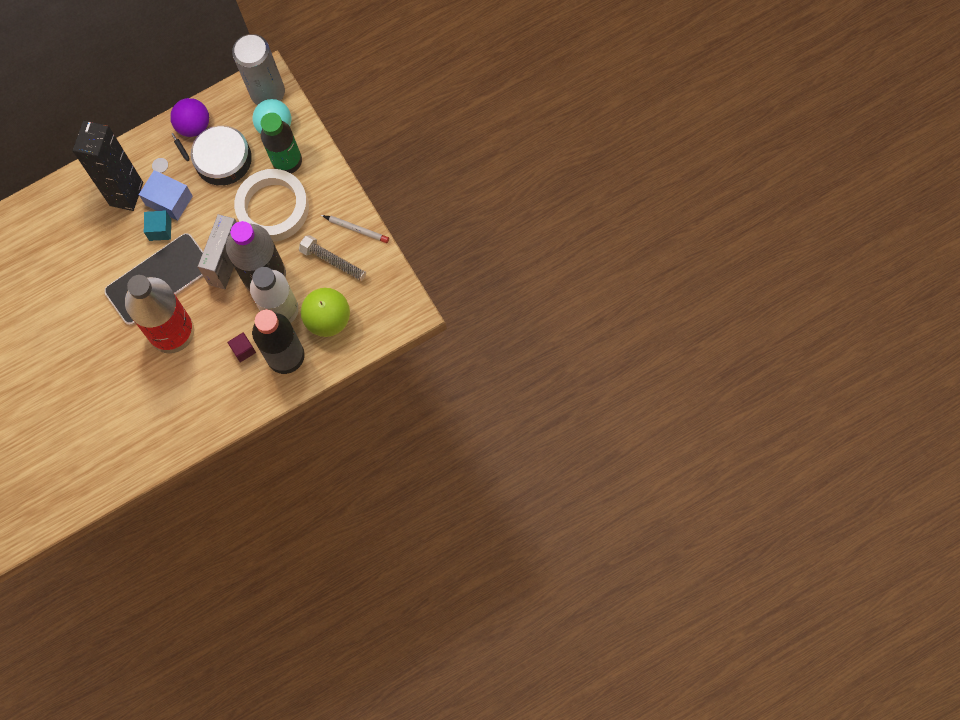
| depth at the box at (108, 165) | 2.44 m |
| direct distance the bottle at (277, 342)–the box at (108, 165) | 0.35 m |
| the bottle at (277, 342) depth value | 2.37 m |
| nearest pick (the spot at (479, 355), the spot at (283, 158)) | the spot at (283, 158) |
